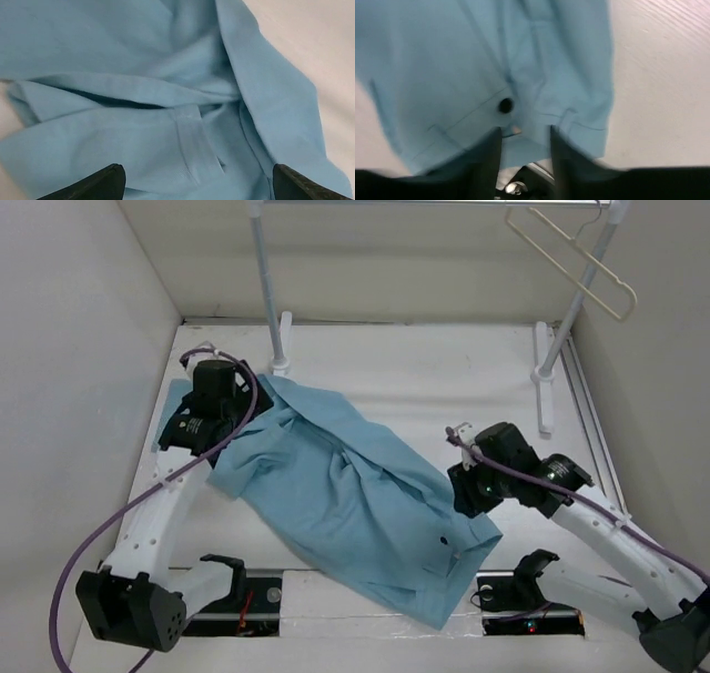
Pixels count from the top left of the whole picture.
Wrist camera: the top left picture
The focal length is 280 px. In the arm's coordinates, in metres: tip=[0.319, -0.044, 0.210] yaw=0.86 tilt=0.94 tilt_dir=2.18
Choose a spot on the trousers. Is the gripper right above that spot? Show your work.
Trousers: pixel (192, 44)
Spot straight below the gripper: (154, 154)
Offset right in the picture ≈ 0.048 m
Offset up in the picture ≈ 0.133 m
Picture right, in the arm's axes = (cos(yaw), sin(yaw)) = (cos(0.86), sin(0.86)) = (0.652, 0.758)
Picture up, in the arm's axes = (-sin(yaw), cos(yaw)) = (-0.758, 0.652)
Move = offset right * picture right + offset up * picture up = 0.048 * (0.652, 0.758) + 0.133 * (-0.758, 0.652) = (-0.070, 0.123) m
Target = tip + move = (0.319, -0.044) + (-0.070, 0.123) = (0.249, 0.079) m
Length of the move = sqrt((-0.070)^2 + 0.123^2) = 0.142 m
Lined up (within 0.02 m)? 0.142 >= 0.02, so no
